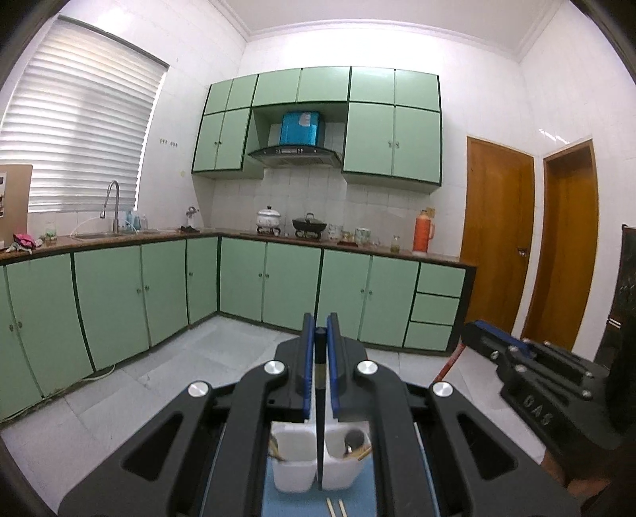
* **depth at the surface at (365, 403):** 7 cm
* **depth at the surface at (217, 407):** 6 cm
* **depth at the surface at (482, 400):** 112 cm
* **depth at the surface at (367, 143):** 174 cm
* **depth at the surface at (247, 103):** 192 cm
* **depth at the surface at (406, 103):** 161 cm
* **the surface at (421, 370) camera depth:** 154 cm
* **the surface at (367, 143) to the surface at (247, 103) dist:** 124 cm
